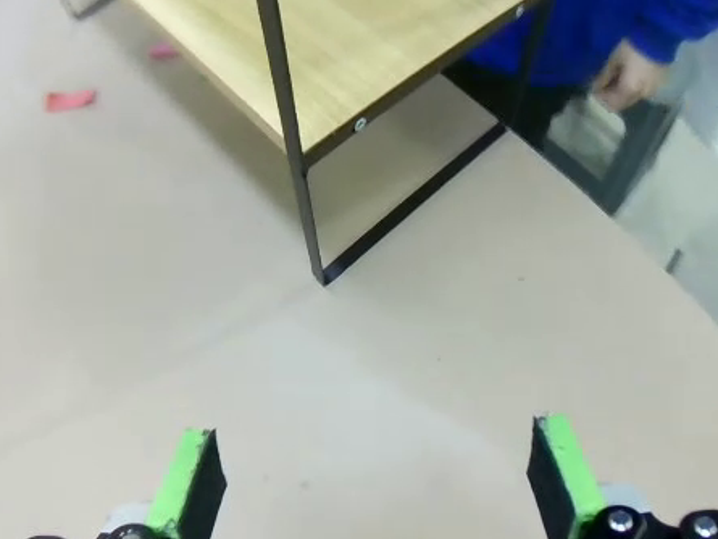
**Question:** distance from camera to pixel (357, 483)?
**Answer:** 14.2in

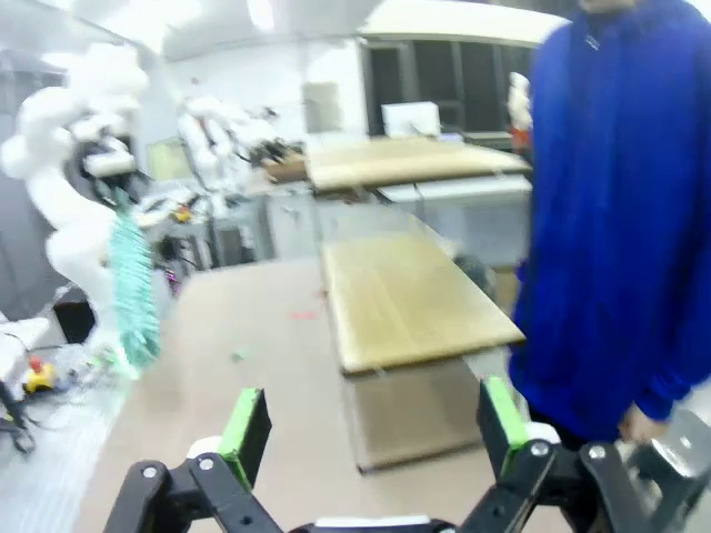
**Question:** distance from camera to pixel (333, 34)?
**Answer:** 202.5in

